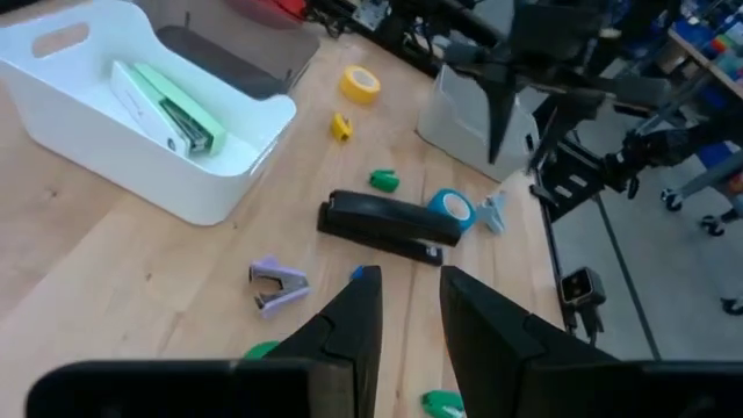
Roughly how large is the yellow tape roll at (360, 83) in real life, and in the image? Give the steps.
Real span ≈ 5.9 cm
Edges: (342, 76), (378, 94)
Span in pixels = √((378 - 342)² + (94 - 76)²) = 40 px
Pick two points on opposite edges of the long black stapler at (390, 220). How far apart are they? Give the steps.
Real span ≈ 5.7 cm
Edges: (382, 250), (396, 200)
Span in pixels = √((396 - 382)² + (250 - 200)²) = 52 px
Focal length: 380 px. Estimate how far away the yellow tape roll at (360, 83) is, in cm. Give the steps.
Depth = focal length × real span / span in pixels = 380 × 5.9 / 40 = 56.0 cm
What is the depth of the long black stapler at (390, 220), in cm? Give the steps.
Depth = focal length × real span / span in pixels = 380 × 5.7 / 52 = 41.7 cm
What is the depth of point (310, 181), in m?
0.431
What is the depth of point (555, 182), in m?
0.871
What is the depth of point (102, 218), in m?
0.299
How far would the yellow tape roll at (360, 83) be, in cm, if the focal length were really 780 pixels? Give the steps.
Depth = focal length × real span / span in pixels = 780 × 5.9 / 40 = 115.0 cm
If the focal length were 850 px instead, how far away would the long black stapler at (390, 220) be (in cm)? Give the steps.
Depth = focal length × real span / span in pixels = 850 × 5.7 / 52 = 93.2 cm
